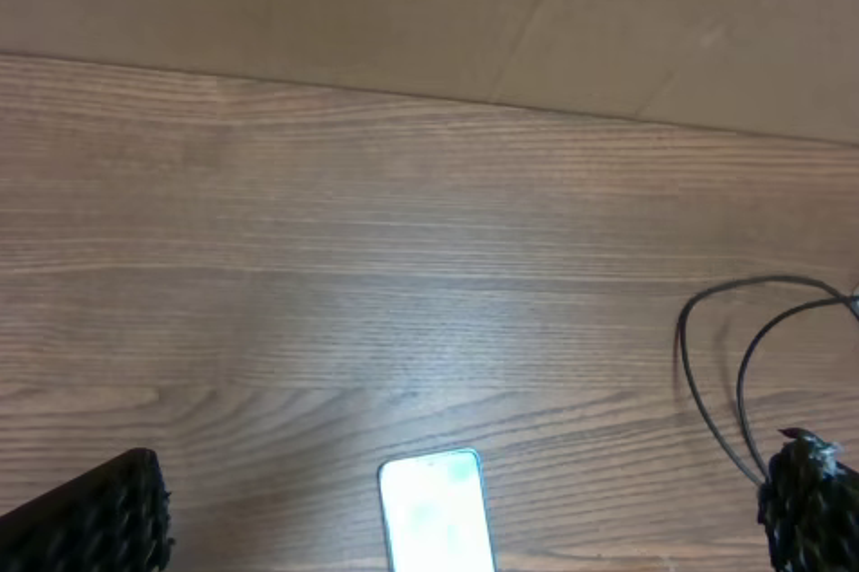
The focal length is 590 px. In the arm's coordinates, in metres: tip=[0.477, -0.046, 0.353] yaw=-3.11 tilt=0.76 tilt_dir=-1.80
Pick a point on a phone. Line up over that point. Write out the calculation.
Phone: pixel (441, 554)
Going straight down, the gripper lands at: (327, 447)
Gap right in the image ≈ 0.085 m
Gap up in the image ≈ -0.074 m
Image right, in the arm's axes = (cos(yaw), sin(yaw)) = (cos(-3.11), sin(-3.11)) = (-1.000, -0.032)
Image up, in the arm's axes = (-sin(yaw), cos(yaw)) = (0.032, -1.000)
Move = gap right × image right + gap up × image up = 0.085 × (-1.000, -0.032) + (-0.074) × (0.032, -1.000) = (-0.087, 0.071) m
New position = tip + move = (0.477, -0.046) + (-0.087, 0.071) = (0.390, 0.025) m
Length of the move = √((-0.087)² + 0.071²) = 0.112 m
Lined up already (within 0.02 m)? 0.112 ≥ 0.02, so no
